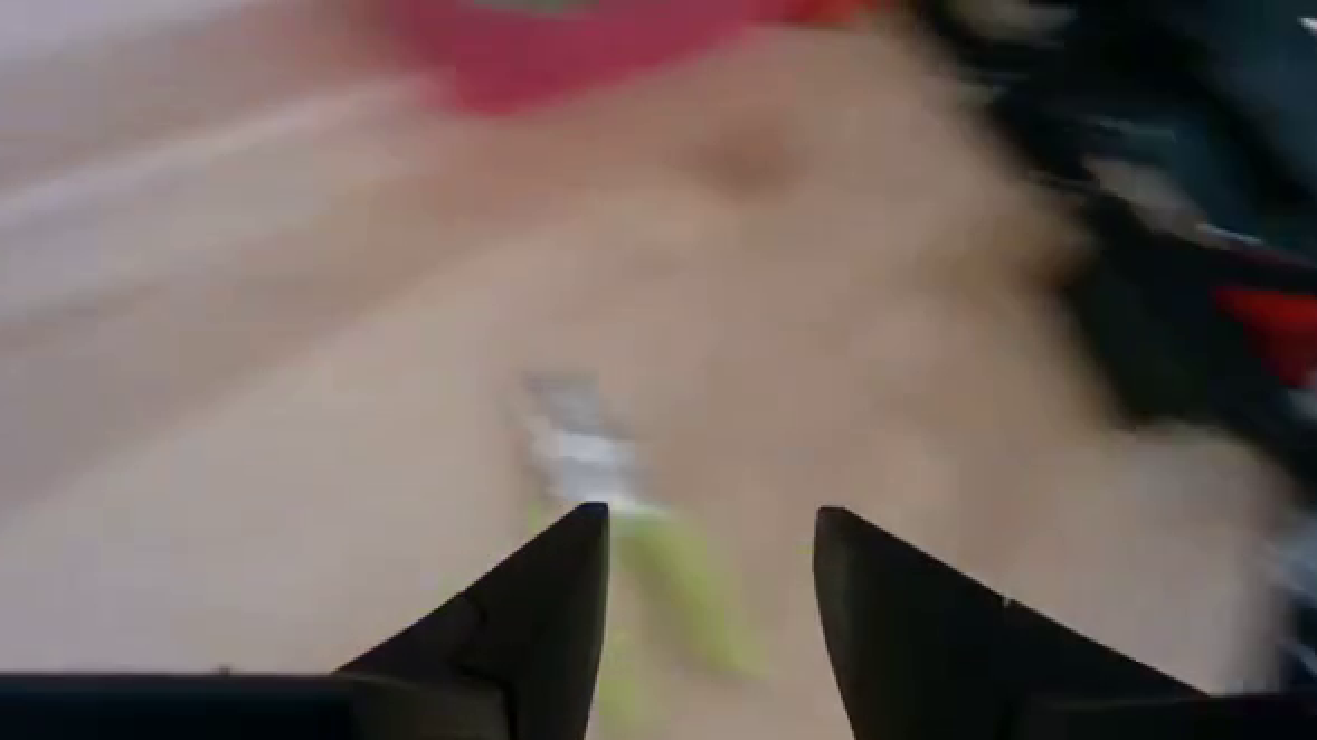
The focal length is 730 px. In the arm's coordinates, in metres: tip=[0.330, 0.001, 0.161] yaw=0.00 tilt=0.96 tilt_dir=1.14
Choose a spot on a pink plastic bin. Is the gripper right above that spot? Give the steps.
Pink plastic bin: pixel (517, 57)
Where the gripper would land: (418, 677)
Offset right in the image ≈ -0.004 m
Offset up in the image ≈ 0.258 m
Image right, in the arm's axes = (cos(yaw), sin(yaw)) = (cos(0.00), sin(0.00)) = (1.000, 0.000)
Image up, in the arm's axes = (-sin(yaw), cos(yaw)) = (0.000, 1.000)
Move = offset right × image right + offset up × image up = -0.004 × (1.000, 0.000) + 0.258 × (0.000, 1.000) = (-0.004, 0.258) m
Target = tip + move = (0.330, 0.001) + (-0.004, 0.258) = (0.326, 0.259) m
Length of the move = √((-0.004)² + 0.258²) = 0.258 m
Lined up (within 0.02 m)? 0.258 ≥ 0.02, so no
